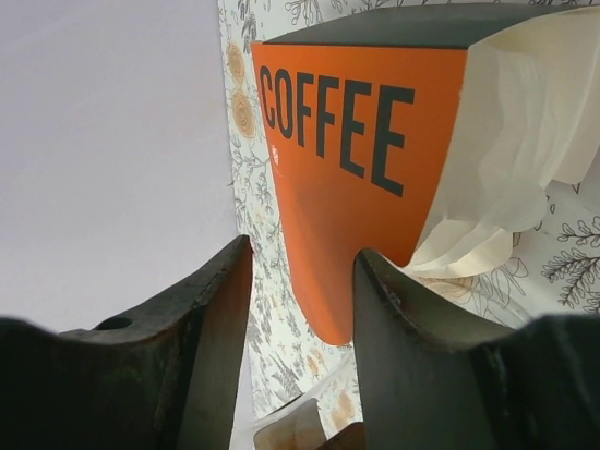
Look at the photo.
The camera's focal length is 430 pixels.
Question: distance camera the orange COFFEE sign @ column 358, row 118
1: 11.7 cm
2: 19.9 cm
Answer: 1: 11.7 cm

Question: Does the extended centerline of the gripper come within 2.7 cm of the orange COFFEE sign?
1: Yes
2: No
Answer: 2: No

